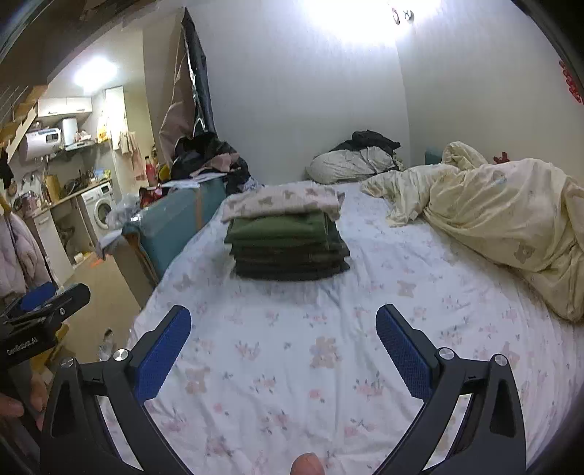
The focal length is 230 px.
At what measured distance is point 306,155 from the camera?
1600 mm

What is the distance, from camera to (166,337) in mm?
83

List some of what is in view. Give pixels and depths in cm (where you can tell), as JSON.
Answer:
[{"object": "yellow duvet", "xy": [493, 215]}, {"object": "pillow", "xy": [350, 164], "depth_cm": 145.6}]

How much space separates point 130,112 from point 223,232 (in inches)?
110.47

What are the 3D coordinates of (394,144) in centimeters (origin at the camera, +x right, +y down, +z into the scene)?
(84.3, -74.3, 144.4)

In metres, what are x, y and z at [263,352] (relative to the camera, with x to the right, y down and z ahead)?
(-0.039, 0.216, 0.410)

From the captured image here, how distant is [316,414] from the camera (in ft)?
0.914

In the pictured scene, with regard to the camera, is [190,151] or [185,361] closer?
[185,361]

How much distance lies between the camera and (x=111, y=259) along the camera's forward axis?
76.55 inches

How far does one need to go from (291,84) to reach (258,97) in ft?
0.841

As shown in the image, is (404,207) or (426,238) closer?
(426,238)

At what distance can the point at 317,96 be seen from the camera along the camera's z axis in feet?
4.480

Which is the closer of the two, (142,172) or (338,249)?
(338,249)

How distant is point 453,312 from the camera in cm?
38.3

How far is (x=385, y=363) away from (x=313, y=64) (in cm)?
173.5

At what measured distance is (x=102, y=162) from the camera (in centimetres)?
215.3

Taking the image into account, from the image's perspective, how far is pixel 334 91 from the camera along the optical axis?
4.381 feet

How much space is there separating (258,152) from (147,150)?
2.068 metres
